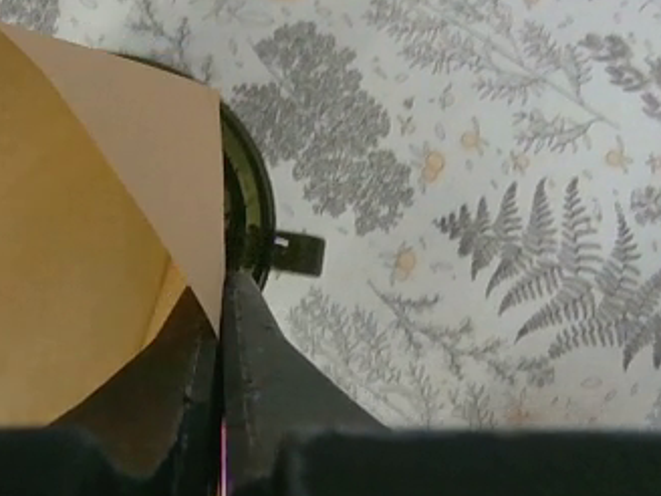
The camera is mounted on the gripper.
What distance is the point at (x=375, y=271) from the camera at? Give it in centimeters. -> 46.2
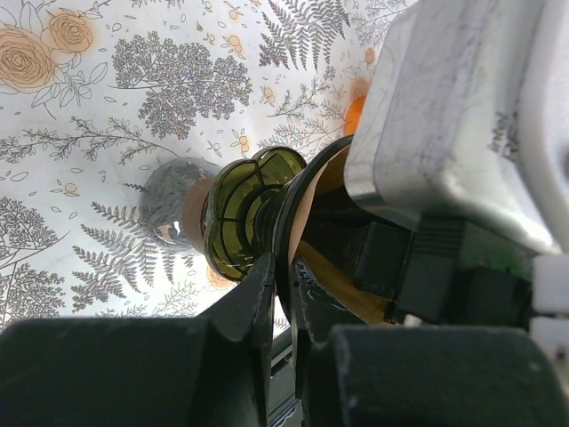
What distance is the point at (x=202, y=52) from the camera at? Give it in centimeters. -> 31.9
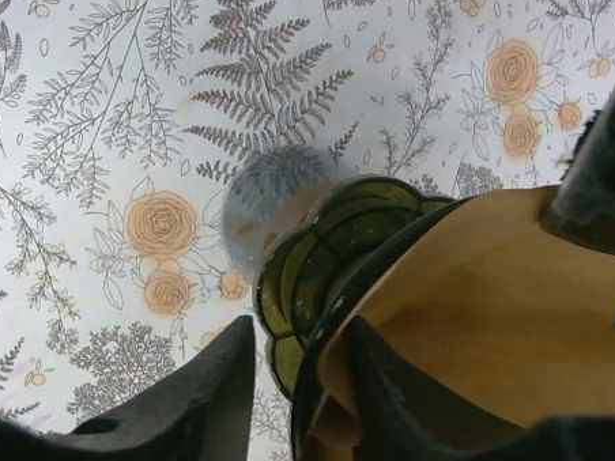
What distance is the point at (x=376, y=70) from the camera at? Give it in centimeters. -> 31.7
